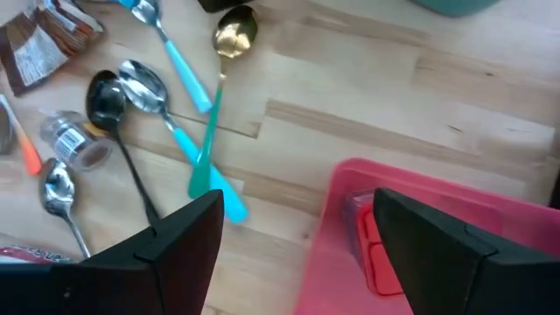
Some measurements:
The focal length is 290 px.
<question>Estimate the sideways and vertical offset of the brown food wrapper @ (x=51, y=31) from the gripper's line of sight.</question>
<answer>Left: 236 mm / up: 73 mm.</answer>
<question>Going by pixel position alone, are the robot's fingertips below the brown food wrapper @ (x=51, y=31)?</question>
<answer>Yes.</answer>
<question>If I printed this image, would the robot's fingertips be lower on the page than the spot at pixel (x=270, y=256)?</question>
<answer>No.</answer>
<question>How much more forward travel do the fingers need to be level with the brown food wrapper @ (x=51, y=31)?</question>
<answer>209 mm.</answer>
